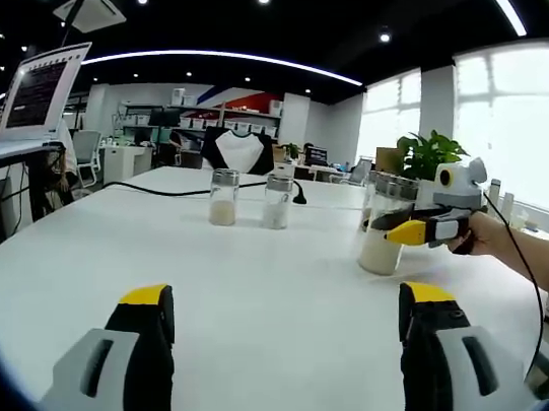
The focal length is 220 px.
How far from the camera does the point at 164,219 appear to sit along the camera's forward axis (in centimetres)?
32.1

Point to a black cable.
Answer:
(159, 192)

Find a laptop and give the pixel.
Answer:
(38, 89)

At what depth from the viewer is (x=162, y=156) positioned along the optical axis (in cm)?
381.5

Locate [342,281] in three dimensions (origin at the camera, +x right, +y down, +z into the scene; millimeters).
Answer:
(74, 86, 218)

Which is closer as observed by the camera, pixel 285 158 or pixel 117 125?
pixel 285 158

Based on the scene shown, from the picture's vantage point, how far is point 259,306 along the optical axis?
16.7 cm

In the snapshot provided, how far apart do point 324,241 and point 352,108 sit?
4.871 meters

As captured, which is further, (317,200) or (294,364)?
(317,200)

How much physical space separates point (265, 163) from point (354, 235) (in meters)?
1.046

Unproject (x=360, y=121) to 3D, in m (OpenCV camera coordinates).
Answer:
(1.806, -1.768, 3.976)

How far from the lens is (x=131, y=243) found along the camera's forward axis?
224mm

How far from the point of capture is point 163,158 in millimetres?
3883

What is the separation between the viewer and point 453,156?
2.071 feet

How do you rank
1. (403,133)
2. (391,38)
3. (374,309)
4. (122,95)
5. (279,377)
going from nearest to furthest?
(279,377)
(374,309)
(391,38)
(403,133)
(122,95)

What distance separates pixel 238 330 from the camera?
13.6cm

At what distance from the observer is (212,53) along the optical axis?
2857mm

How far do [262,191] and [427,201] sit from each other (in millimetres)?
699

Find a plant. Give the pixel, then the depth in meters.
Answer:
(431, 160), 0.703 meters

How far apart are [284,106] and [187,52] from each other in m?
2.809
